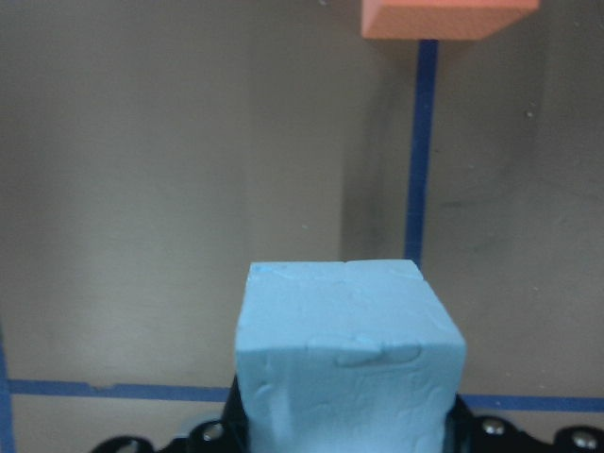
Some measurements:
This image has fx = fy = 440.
Operator: I'm trying to figure out if the point at (382, 187) or the point at (243, 306) is closer to the camera. Which?
Robot: the point at (243, 306)
Operator: depth of the point at (28, 51)
In cm, please.
Robot: about 21.6 centimetres
Operator: What's the depth to the point at (590, 130) (cm)?
Robot: about 22.4 centimetres
